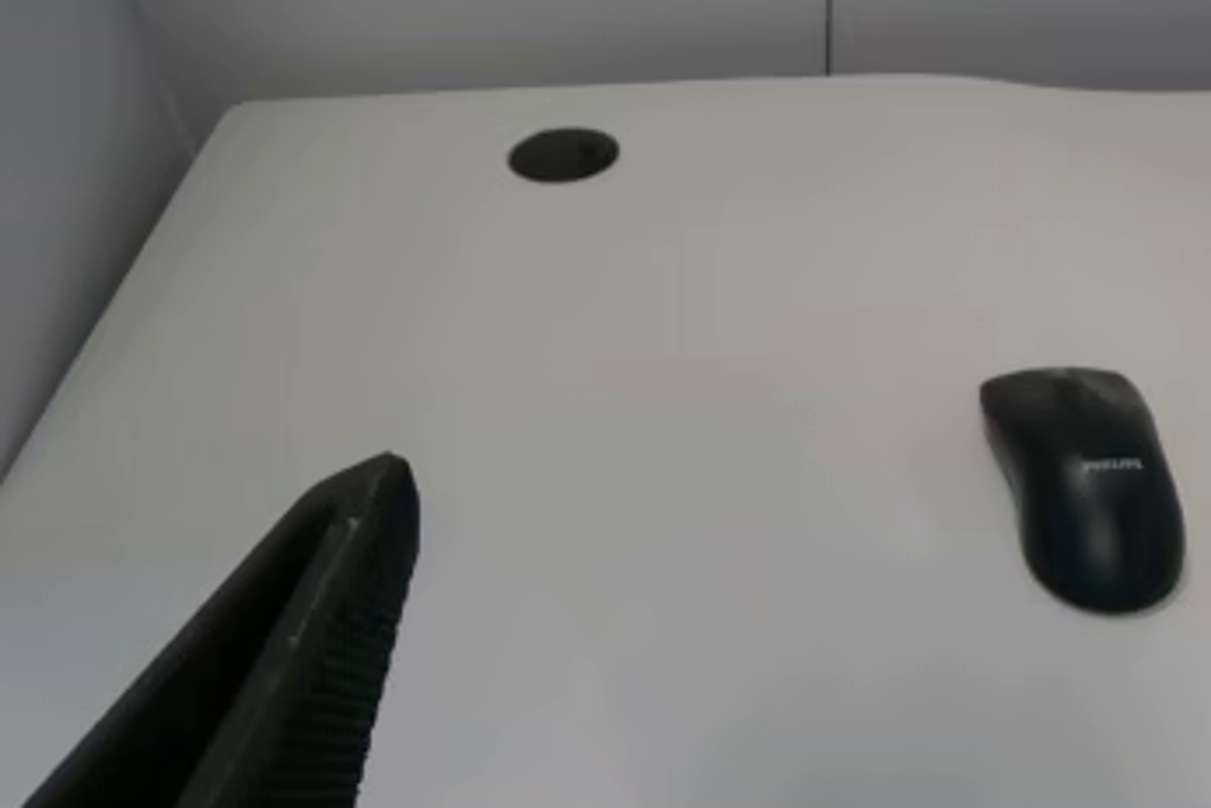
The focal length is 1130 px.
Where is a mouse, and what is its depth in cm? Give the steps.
Pixel: (1065, 414)
Opposite edges: (1017, 509), (1164, 464)
Apparent size = sqrt((1164 - 1017)^2 + (509 - 464)^2) = 154 px
True size: about 5.1 cm
Distance = focal length * true size / apparent size = 1130 * 5.1 / 154 = 37.4 cm
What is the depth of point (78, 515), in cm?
42.2
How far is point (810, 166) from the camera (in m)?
0.591
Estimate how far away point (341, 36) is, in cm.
65.8
